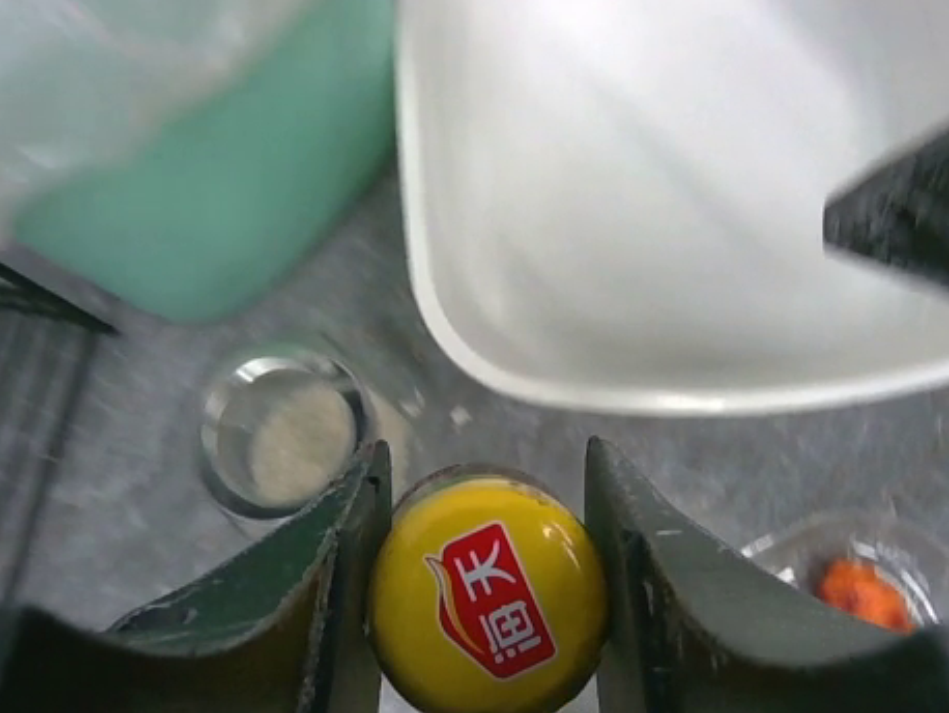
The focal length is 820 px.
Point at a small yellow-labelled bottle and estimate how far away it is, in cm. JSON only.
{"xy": [485, 595], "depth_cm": 10.7}
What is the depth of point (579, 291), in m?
0.418
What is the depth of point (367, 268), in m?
0.422
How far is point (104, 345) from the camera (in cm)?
41.0
